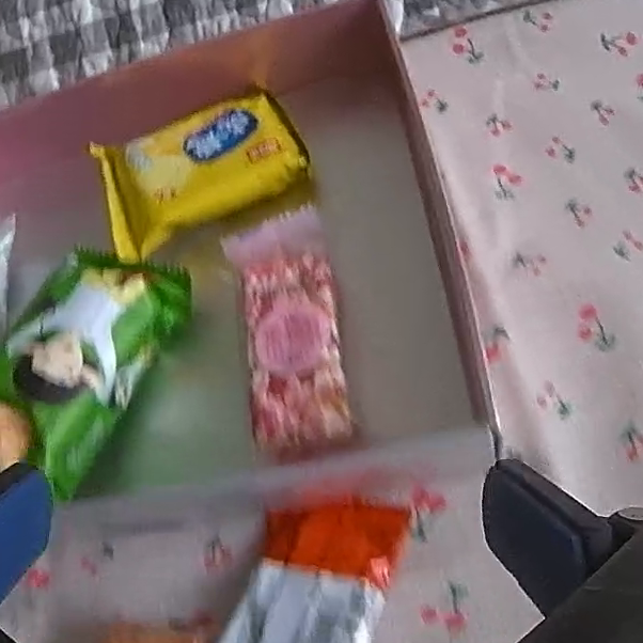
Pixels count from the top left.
Question: If this photo were rotated 180 degrees, would the green packet near x=55, y=366 end up to the right or left of the pink packet near x=295, y=350?
Answer: right

Question: If x increases rightward in the image, is the image x of the green packet near x=55, y=366 minus the image x of the yellow packet near x=209, y=169 positive or negative?
Answer: negative

Question: Which side should I shove the yellow packet near x=209, y=169 from, left or right, so it slides out of the frame across the more distant side edge?
Answer: left

